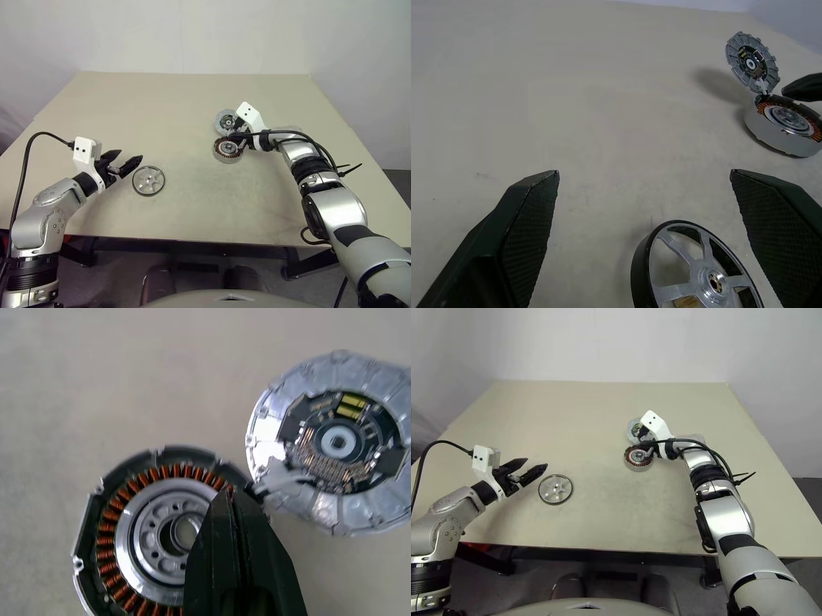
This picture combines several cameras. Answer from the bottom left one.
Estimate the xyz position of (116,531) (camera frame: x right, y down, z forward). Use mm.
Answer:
(-39, 32, 116)

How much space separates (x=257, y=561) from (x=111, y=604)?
0.076 meters

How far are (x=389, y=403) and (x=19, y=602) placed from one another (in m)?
0.187

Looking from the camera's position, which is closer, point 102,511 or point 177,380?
point 102,511

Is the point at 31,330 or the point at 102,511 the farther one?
the point at 31,330

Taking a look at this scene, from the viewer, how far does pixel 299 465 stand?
12.2cm

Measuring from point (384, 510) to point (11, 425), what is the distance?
201mm

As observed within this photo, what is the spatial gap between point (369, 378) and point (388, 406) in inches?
0.63

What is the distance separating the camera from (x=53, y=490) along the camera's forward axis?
13.4 centimetres

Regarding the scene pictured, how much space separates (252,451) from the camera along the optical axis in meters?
0.128

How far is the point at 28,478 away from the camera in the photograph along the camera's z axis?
13.8 cm

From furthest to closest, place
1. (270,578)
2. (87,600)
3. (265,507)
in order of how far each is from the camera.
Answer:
(265,507), (87,600), (270,578)

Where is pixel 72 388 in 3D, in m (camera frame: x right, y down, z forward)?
(-0.085, -0.048, 0.165)

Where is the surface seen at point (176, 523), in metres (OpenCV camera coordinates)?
(-0.012, 0.030, 0.123)

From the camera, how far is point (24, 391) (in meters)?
0.160

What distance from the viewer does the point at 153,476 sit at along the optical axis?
0.128 meters

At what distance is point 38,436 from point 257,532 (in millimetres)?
142

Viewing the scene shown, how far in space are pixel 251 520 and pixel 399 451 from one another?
0.274ft

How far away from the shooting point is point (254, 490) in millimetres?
122

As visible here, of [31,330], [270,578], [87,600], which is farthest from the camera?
[31,330]

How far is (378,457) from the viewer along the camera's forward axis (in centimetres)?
11.3

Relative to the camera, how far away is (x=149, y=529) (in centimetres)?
11.8

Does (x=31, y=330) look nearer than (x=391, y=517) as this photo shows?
No
